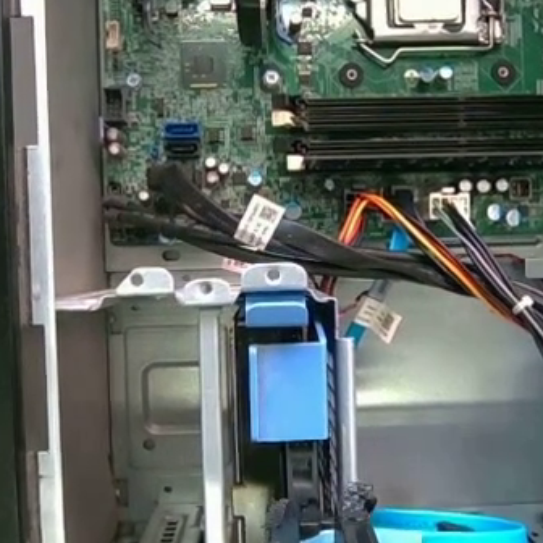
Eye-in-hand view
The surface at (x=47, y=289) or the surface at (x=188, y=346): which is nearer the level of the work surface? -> It's the surface at (x=188, y=346).
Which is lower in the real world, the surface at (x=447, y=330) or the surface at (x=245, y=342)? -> It's the surface at (x=447, y=330).
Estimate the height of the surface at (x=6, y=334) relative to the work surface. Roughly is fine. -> Its height is 0.17 m.
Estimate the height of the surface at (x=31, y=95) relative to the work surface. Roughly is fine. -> Its height is 0.17 m.
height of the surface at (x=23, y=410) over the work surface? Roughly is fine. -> Its height is 0.17 m.
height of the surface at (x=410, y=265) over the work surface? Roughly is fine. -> It's 0.07 m up.
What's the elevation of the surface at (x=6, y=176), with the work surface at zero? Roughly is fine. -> Its height is 0.17 m.
